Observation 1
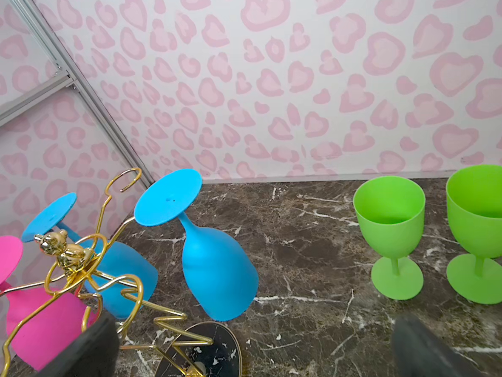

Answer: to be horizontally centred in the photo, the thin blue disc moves right.
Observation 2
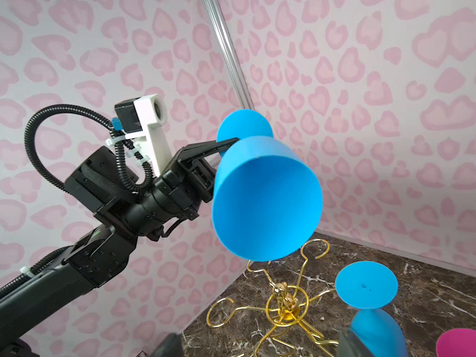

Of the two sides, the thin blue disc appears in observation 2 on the right.
